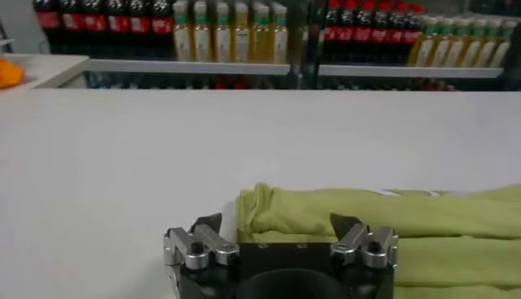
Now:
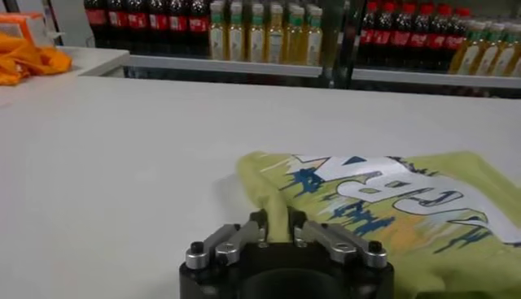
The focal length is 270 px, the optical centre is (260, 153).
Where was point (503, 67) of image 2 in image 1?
[455, 59]
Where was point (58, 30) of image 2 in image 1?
[5, 36]
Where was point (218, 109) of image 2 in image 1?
[187, 118]
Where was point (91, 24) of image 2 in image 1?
[43, 28]
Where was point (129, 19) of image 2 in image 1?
[86, 22]
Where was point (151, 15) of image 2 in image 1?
[110, 17]
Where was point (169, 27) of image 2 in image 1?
[131, 29]
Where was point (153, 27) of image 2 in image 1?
[113, 29]
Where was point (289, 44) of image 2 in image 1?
[256, 43]
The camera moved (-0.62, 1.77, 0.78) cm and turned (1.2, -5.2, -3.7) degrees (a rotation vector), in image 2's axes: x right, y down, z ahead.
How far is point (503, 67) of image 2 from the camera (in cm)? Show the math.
Same point in image 1: (455, 59)
Lens distortion: small
Corrected for the turn = (455, 59) rotated by (-1.2, 5.2, 3.7) degrees = (500, 73)
Shift in y = 73 − 67 = 6 px, too small to triangulate
Estimated depth ≈ 107.2 cm
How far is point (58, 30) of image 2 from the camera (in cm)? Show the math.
Same point in image 1: (5, 36)
Lens distortion: small
Corrected for the turn = (5, 36) rotated by (-1.2, 5.2, 3.7) degrees = (57, 37)
Shift in y = 37 − 30 = 7 px, too small to triangulate
Estimated depth ≈ 87.1 cm
